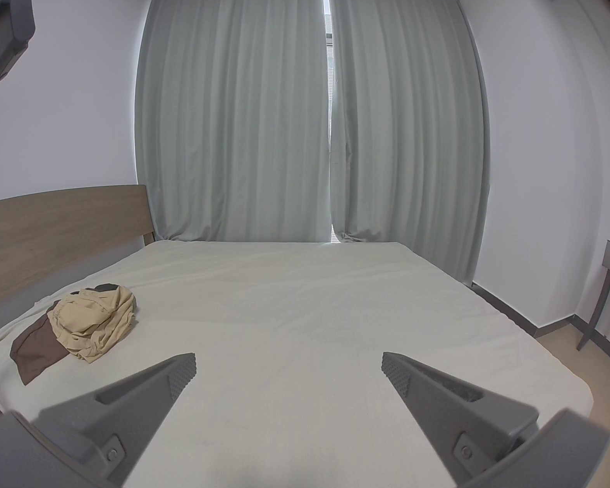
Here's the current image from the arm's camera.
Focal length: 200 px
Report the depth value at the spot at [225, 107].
1.22 m
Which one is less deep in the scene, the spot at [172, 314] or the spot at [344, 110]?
the spot at [172, 314]
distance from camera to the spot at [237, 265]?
0.98 m
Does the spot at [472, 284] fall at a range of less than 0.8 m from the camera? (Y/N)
N
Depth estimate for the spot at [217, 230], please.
1.47 m
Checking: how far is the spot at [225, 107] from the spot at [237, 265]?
1.14 m
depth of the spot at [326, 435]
0.25 m
